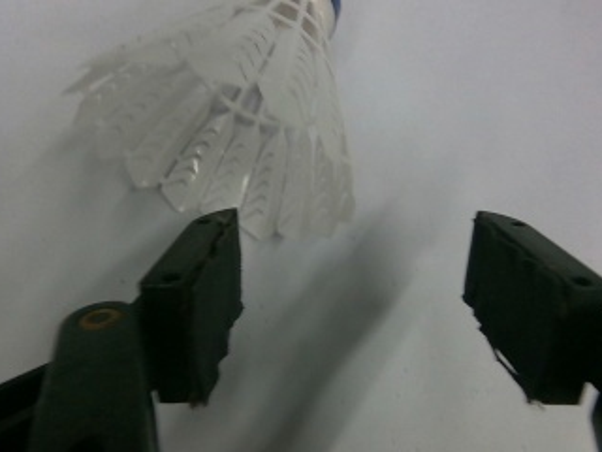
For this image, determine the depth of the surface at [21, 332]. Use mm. 110 mm
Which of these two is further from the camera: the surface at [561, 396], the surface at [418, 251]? The surface at [418, 251]
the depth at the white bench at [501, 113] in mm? 133 mm
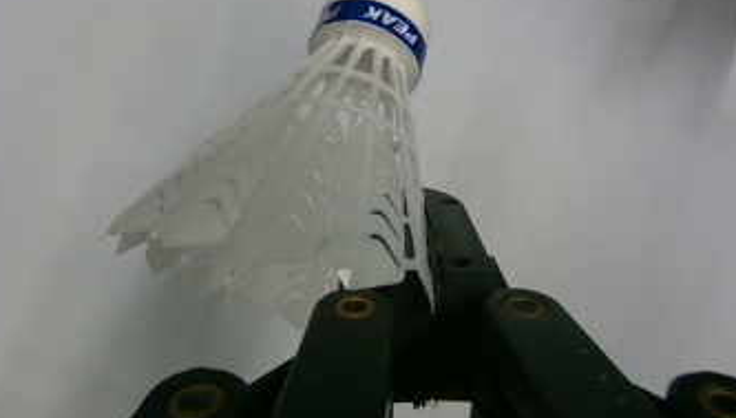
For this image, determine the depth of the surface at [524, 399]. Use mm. 60 mm
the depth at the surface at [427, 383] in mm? 83 mm
